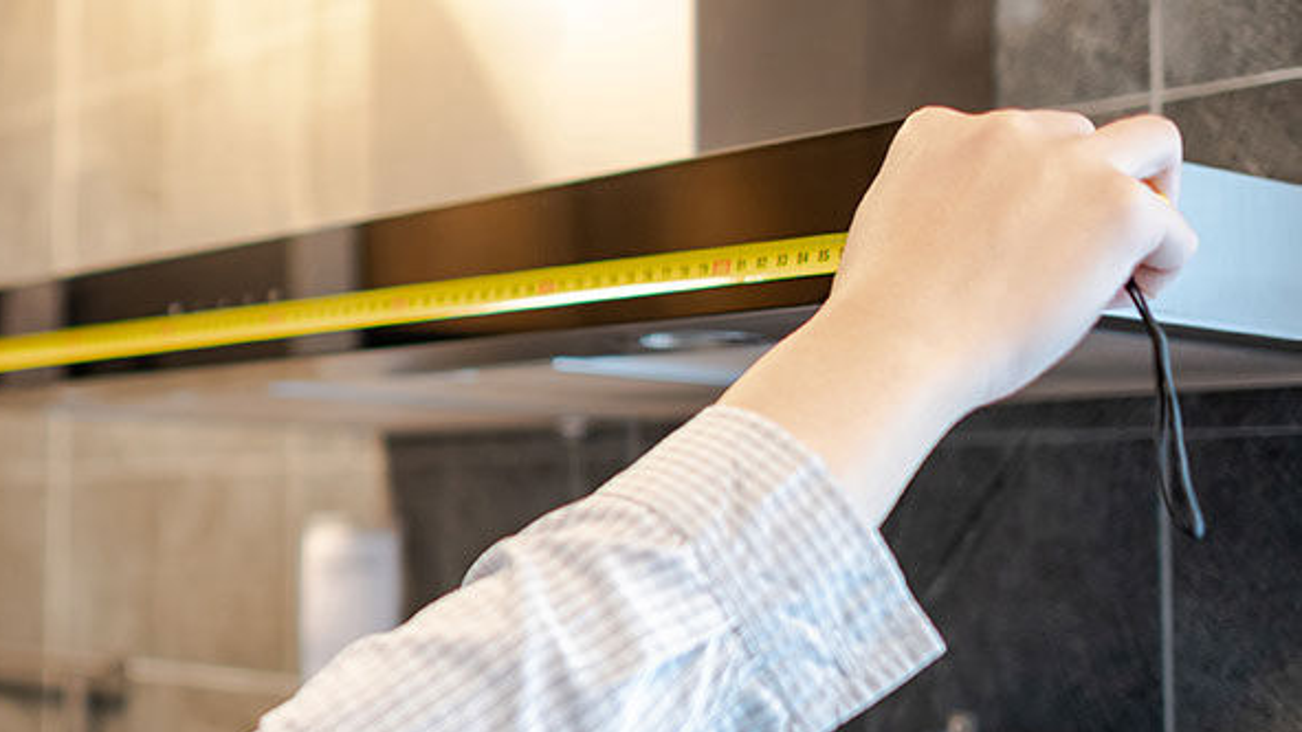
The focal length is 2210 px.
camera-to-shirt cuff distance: 70.8 centimeters
